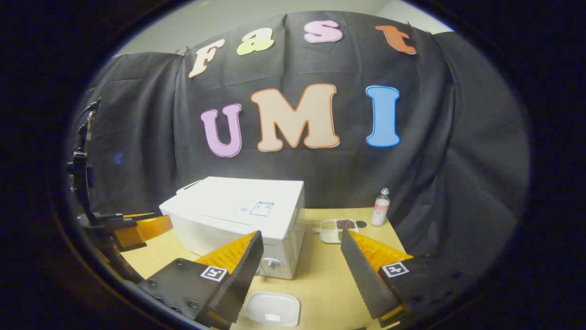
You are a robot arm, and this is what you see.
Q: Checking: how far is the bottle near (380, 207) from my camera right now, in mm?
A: 492 mm
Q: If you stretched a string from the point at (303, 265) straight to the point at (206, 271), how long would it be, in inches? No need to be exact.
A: 18 in
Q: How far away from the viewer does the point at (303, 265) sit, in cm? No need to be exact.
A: 40 cm
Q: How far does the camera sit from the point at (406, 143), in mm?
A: 544 mm
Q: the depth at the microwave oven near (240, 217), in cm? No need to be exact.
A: 32 cm
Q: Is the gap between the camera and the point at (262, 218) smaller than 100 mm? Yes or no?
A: No
